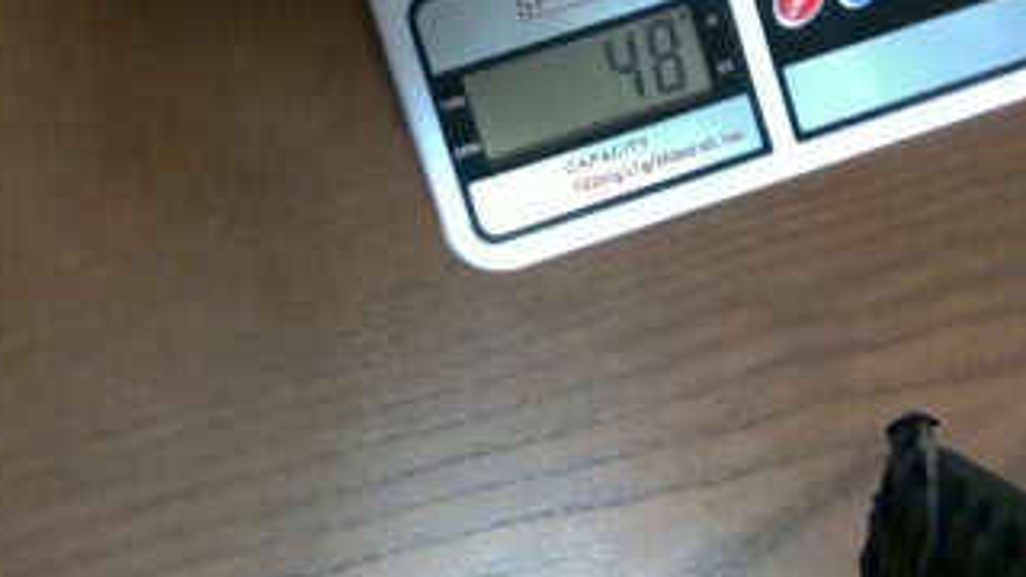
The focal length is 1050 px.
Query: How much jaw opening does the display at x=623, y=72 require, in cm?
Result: 2.0 centimeters
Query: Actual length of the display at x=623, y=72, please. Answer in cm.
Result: 5.1 centimeters
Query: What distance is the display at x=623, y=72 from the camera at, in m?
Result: 0.223 meters
